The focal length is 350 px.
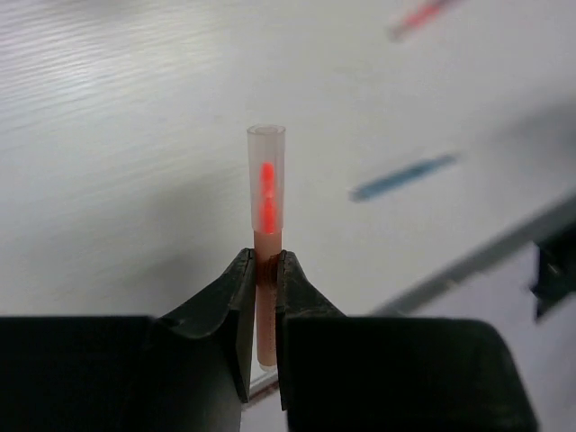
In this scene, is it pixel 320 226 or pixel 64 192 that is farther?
pixel 320 226

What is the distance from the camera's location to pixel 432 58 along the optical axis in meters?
0.295

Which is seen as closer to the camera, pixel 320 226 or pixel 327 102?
pixel 327 102

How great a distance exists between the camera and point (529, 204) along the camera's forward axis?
39.8 cm

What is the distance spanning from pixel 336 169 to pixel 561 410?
57.8cm

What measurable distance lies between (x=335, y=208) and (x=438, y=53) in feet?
0.524

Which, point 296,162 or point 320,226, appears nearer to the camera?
point 296,162

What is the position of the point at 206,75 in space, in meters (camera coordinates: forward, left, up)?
(0.223, 0.047, 0.092)

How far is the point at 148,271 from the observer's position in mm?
234

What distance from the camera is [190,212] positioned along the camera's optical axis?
9.36 inches

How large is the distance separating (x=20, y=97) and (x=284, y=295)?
0.188 meters

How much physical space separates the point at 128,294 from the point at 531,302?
0.469m

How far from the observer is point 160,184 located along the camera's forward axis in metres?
0.226

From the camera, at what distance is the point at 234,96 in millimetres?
233

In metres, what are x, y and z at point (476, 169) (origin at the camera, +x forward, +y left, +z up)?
(0.348, -0.194, 0.049)

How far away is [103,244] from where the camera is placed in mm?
219

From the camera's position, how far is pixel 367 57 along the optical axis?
269mm

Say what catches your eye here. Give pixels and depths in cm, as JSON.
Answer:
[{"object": "orange pen", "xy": [267, 172], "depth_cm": 12.3}]
